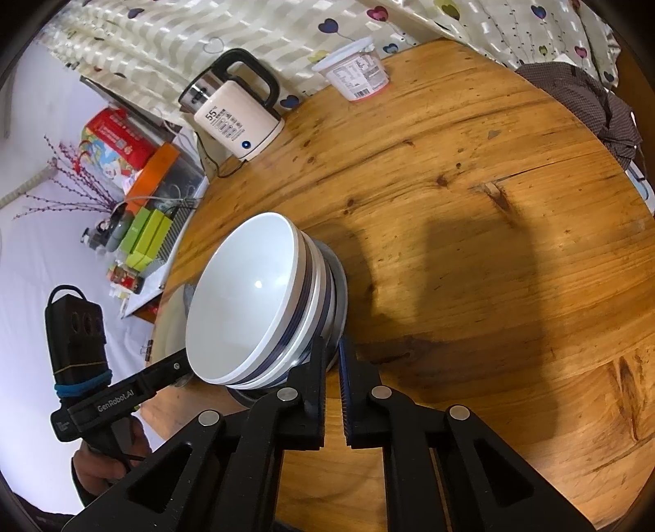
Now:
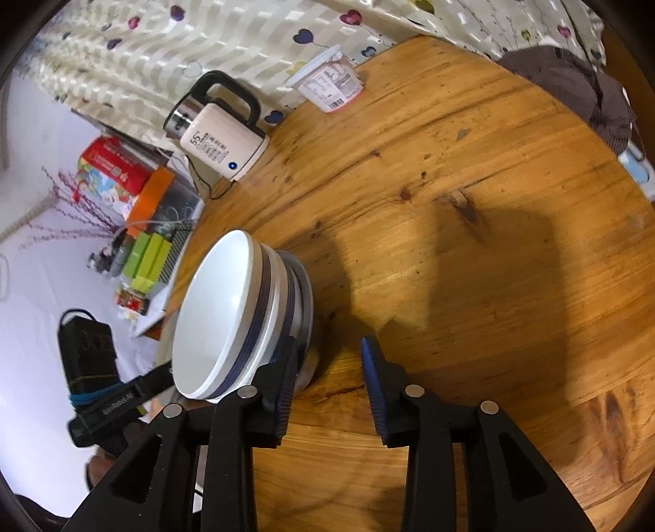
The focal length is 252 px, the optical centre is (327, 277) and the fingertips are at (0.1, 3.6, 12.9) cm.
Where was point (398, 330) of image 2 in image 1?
[441, 300]
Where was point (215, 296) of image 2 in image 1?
[240, 277]
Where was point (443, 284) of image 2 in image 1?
[482, 260]
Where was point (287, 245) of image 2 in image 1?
[315, 221]
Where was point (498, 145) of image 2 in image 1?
[527, 148]
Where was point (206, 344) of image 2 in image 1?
[229, 330]
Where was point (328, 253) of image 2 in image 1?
[364, 229]
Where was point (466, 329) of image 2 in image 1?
[505, 299]
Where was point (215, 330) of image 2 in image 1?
[240, 314]
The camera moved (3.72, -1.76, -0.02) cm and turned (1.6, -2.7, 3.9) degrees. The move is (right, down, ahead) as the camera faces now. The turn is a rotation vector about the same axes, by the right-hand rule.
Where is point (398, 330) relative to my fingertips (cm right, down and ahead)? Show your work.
Match in image 1: (441, 300)
Lens distortion: too large to triangulate
Estimated depth ~ 13.8 cm
Right of the camera ~ 4.1 cm
Down from the camera ~ 3.0 cm
Offset = (right, down, depth) - fingertips = (4.1, 3.0, 13.8) - (0.1, 3.6, 12.9) = (4.0, -0.6, 0.9) cm
If I closed now, would that point be between the fingertips? maybe
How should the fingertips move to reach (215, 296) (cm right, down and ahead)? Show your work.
Match in image 1: (240, 277)
Lens distortion: too large to triangulate
Estimated depth ~ 17.5 cm
Right of the camera ~ -8.3 cm
Down from the camera ~ 1.4 cm
Offset = (right, down, depth) - fingertips = (-8.3, 1.4, 17.5) - (0.1, 3.6, 12.9) = (-8.4, -2.2, 4.6) cm
If I closed now, would that point be between the fingertips? no
